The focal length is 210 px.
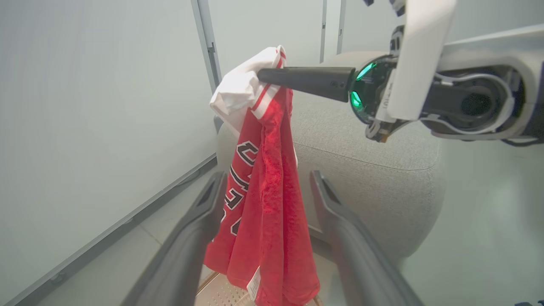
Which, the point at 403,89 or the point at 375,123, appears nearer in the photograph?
the point at 403,89

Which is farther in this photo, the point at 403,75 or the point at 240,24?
the point at 240,24

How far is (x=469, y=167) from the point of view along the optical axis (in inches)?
34.91

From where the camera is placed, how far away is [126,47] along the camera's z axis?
54.6 centimetres

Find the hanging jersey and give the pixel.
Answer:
(263,191)

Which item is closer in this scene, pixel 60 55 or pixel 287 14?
pixel 60 55

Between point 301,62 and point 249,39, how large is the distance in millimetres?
551

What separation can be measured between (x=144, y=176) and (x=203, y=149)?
0.861ft

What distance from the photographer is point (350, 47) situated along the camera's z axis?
146.2 centimetres

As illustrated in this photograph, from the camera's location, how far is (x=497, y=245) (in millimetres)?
591

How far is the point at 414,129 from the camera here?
0.43m

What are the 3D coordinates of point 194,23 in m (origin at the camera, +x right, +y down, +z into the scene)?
(-0.267, -0.482, 0.696)

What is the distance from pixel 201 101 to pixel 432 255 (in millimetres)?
935

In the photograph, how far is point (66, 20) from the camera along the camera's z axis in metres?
0.42

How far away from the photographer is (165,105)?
2.258 ft

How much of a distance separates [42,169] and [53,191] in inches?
2.53

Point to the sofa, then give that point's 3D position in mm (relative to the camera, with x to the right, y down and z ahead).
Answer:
[374, 170], at (192, 14, 389)

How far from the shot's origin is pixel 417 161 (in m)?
0.38

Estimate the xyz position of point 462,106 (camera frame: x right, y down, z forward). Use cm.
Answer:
(12.3, -3.7, 12.9)
